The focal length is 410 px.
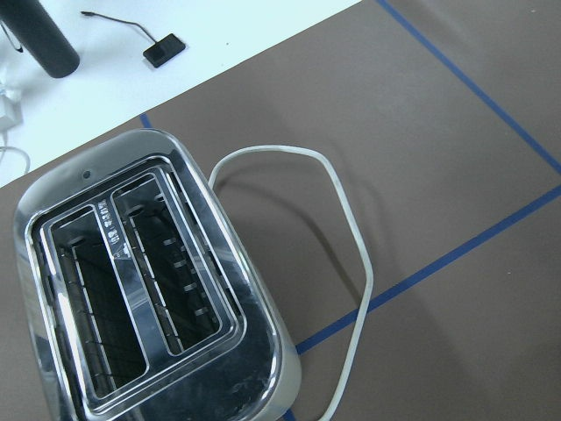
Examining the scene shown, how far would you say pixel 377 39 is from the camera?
0.60 meters

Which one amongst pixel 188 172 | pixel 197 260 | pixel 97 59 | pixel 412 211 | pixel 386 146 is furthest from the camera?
pixel 97 59

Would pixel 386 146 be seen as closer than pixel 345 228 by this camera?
No

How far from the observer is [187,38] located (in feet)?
2.93

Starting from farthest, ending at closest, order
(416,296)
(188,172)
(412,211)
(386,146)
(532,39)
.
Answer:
1. (532,39)
2. (386,146)
3. (412,211)
4. (416,296)
5. (188,172)

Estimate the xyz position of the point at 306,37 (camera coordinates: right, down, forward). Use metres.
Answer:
(0.039, -0.266, 0.619)

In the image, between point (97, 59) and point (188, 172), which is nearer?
point (188, 172)

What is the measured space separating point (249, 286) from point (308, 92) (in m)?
0.37

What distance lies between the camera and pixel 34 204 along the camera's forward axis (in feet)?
1.08

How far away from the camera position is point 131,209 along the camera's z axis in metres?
0.34

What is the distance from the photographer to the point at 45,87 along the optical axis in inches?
35.03

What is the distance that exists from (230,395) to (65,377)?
0.369 feet

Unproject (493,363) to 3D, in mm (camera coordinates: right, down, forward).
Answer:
(208, 148, 398)

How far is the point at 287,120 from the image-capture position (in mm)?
558

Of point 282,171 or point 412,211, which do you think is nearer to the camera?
point 412,211

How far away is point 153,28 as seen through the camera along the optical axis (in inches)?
36.38

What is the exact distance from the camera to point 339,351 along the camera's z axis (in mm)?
422

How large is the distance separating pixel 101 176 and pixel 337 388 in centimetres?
29.6

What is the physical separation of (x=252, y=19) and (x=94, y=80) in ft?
1.20

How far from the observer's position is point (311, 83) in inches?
22.80

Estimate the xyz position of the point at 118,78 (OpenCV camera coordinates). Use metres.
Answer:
(-0.346, -0.286, 0.871)

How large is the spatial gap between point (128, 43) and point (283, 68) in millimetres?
498

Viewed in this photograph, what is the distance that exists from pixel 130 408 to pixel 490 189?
17.04 inches
